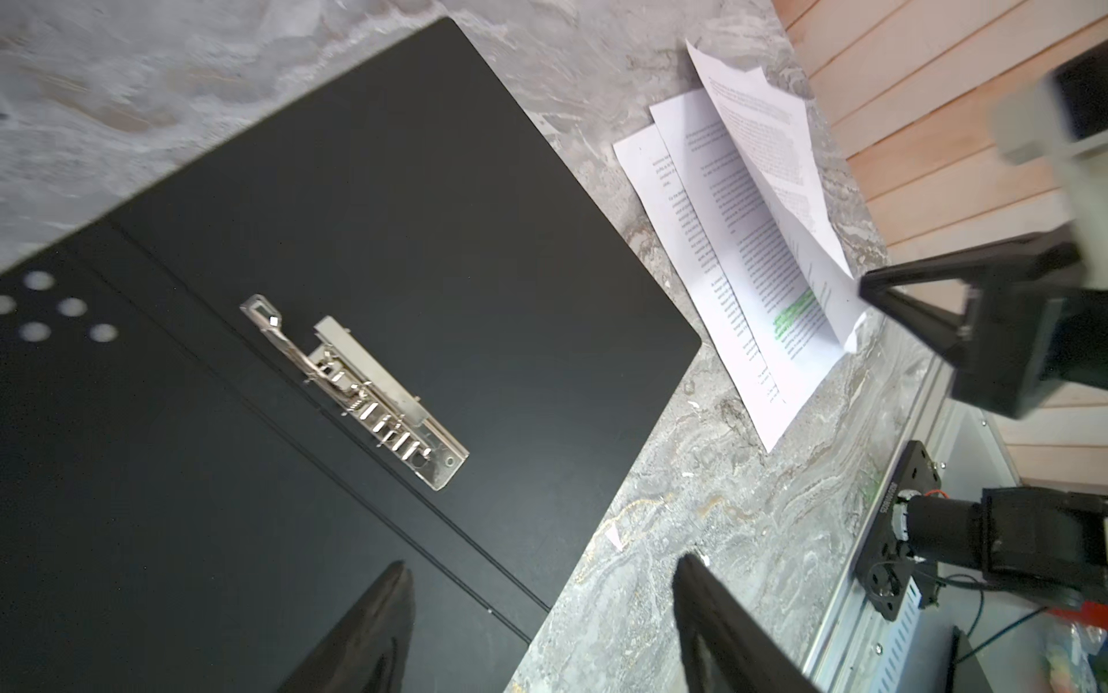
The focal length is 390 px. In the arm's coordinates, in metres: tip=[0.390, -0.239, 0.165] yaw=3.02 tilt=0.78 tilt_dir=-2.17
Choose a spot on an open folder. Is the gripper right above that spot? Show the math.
Open folder: pixel (419, 211)
Spot straight below the gripper: (432, 500)
Gap right in the picture ≈ -0.018 m
Gap up in the picture ≈ 0.166 m
Picture right, in the arm's axes = (cos(yaw), sin(yaw)) = (cos(3.02), sin(3.02)) = (-0.993, 0.121)
Picture up, in the arm's axes = (-sin(yaw), cos(yaw)) = (-0.121, -0.993)
Move = gap right × picture right + gap up × picture up = -0.018 × (-0.993, 0.121) + 0.166 × (-0.121, -0.993) = (-0.002, -0.167) m
Goal = tip + move = (0.390, -0.239) + (-0.002, -0.167) = (0.388, -0.406) m
Distance to move = √((-0.002)² + (-0.167)²) = 0.167 m
Lined up (within 0.02 m)? 0.167 ≥ 0.02, so no
